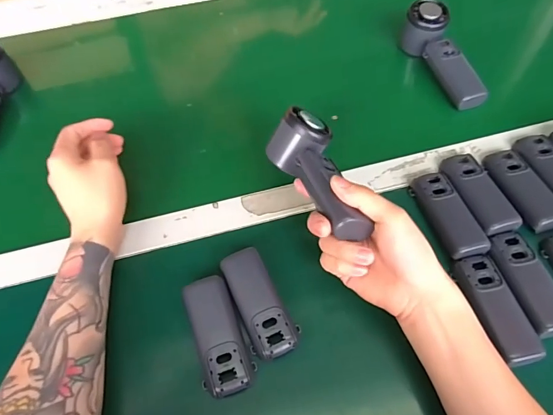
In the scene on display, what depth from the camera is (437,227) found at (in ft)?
1.395

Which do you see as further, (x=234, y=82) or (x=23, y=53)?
(x=234, y=82)

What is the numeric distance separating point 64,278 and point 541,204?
476mm

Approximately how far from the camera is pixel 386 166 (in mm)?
486

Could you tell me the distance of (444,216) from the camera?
1.396ft

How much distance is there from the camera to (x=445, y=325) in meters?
0.320

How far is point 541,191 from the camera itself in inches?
17.16

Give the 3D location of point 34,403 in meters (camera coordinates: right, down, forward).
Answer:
(-0.177, 0.144, 0.293)

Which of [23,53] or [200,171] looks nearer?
[23,53]

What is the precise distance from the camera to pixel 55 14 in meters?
0.640

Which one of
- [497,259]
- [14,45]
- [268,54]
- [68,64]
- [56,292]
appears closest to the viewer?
[56,292]

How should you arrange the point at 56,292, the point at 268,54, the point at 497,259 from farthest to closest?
the point at 268,54 > the point at 497,259 > the point at 56,292

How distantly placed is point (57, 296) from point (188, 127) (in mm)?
725

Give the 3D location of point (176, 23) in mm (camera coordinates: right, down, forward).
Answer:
(-219, -402, 911)

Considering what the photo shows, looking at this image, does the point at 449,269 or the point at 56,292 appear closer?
the point at 56,292

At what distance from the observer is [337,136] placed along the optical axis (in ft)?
3.268

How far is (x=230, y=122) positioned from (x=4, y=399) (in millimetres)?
822

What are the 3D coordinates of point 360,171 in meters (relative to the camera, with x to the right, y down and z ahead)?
(0.100, -0.043, 0.487)

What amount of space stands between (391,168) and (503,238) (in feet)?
0.463

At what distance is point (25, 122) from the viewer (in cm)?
59.9

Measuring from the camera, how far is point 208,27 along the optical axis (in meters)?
0.932

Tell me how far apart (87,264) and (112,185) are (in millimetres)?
82

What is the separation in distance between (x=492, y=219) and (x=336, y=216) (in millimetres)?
187
